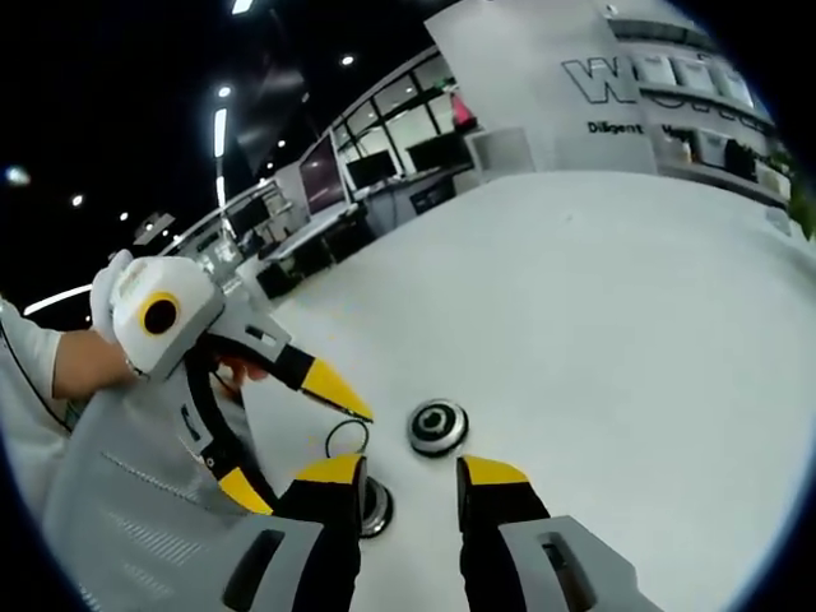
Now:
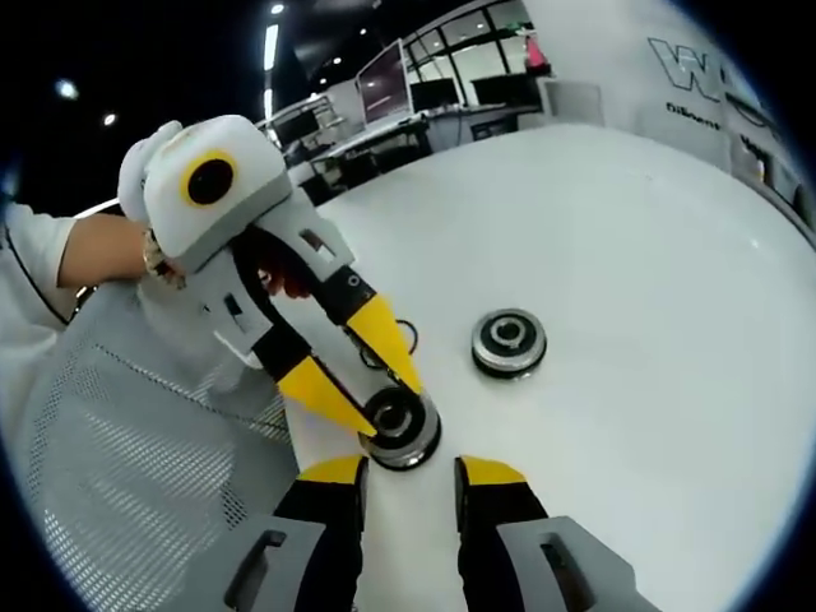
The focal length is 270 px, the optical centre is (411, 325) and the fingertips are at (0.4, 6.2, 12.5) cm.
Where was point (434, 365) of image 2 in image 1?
[381, 453]
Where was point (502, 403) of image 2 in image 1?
[439, 477]
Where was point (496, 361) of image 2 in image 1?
[428, 444]
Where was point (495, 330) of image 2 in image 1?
[422, 422]
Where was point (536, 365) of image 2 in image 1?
[463, 438]
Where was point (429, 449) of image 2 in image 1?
[383, 519]
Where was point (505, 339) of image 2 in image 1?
[431, 427]
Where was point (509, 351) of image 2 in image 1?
[437, 435]
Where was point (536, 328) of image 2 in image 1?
[455, 412]
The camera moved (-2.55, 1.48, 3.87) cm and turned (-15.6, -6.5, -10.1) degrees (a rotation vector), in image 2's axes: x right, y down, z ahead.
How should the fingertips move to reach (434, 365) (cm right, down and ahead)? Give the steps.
Match in image 1: (381, 453)
Lens distortion: too large to triangulate
Depth by eye: about 16.5 cm
Right of the camera = (x - centre x) * depth / focal length = (434 - 411) * 16.5 / 270 = 1.4 cm
Down from the camera = (y - centre y) * depth / focal length = (365 - 325) * 16.5 / 270 = 2.4 cm
From the fingertips = (right, down, depth) - fingertips = (1.4, 2.4, 16.5) - (0.4, 6.2, 12.5) = (1.0, -3.8, 4.0) cm
Between the fingers? no
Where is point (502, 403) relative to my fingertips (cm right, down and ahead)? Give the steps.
Match in image 1: (439, 477)
Lens distortion: too large to triangulate
Depth by eye: about 13.4 cm
Right of the camera: about 4.9 cm
Down from the camera: about 4.2 cm
From the fingertips = (right, down, depth) - fingertips = (4.9, 4.2, 13.4) - (0.4, 6.2, 12.5) = (4.5, -2.0, 0.9) cm
Between the fingers? no
